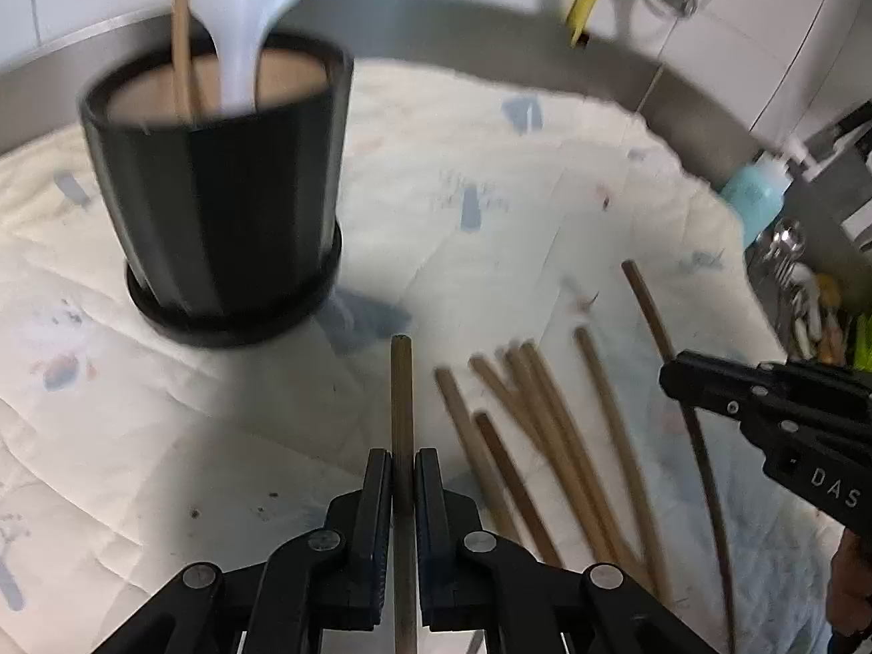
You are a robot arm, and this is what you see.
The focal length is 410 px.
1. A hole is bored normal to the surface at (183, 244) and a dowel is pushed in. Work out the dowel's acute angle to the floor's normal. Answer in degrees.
about 90°
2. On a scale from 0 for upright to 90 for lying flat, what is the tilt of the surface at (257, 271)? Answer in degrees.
about 1°
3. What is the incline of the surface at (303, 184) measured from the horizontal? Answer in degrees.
about 89°
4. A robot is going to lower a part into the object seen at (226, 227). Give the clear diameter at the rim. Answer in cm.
about 9 centimeters
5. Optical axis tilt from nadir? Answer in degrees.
about 37°
